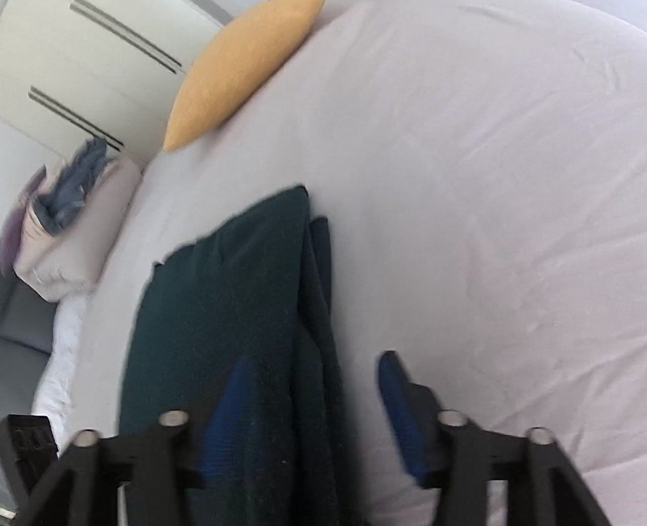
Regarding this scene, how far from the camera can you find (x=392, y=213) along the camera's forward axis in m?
0.210

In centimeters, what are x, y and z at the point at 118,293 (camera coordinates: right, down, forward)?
(-51.1, 7.4, 66.8)

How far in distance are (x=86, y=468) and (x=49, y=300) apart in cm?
167.6

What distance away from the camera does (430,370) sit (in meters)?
0.148

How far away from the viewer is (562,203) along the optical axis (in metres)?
0.129

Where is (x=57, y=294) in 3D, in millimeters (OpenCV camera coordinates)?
(-1229, 137, 1068)

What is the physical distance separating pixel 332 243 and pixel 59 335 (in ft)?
4.556

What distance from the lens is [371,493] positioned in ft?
0.432

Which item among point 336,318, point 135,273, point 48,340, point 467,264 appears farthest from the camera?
point 48,340

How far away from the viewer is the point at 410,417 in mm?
79

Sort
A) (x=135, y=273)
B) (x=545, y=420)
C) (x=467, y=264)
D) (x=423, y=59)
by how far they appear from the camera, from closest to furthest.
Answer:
(x=545, y=420)
(x=467, y=264)
(x=423, y=59)
(x=135, y=273)

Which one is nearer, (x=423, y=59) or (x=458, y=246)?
(x=458, y=246)

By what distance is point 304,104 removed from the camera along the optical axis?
389 mm

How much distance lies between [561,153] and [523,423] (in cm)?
14.6

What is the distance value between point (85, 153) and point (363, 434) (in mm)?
1481

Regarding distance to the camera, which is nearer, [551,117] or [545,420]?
[545,420]

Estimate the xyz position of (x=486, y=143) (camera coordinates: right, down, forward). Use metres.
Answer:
(0.107, -0.079, 0.176)

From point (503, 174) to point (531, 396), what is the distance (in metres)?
0.124

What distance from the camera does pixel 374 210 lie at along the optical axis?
222 millimetres

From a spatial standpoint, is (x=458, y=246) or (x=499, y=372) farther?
(x=458, y=246)

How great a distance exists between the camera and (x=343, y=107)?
0.317 meters

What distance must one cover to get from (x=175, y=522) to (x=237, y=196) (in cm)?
39.0

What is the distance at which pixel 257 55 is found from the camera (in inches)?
20.22
